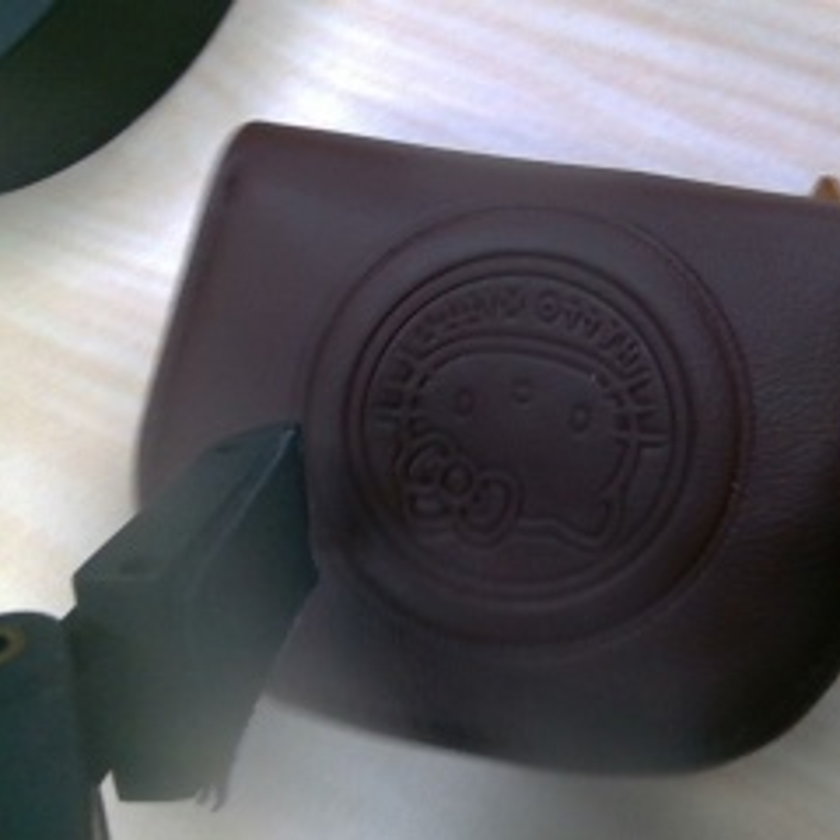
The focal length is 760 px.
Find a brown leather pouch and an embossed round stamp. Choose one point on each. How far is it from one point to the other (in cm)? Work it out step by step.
Brown leather pouch: pixel (568, 348), depth ≈ 10.6 cm
Embossed round stamp: pixel (526, 460), depth ≈ 10.8 cm
Difference across the image ≈ 1.7 cm
Depth difference = 10.8 − 10.6 = 0.2 cm
Distance = √(difference across the image² + depth difference²) = √(1.7² + 0.2²) = 1.7 cm
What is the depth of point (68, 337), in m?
0.146
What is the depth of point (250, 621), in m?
0.077
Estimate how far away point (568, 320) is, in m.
0.106
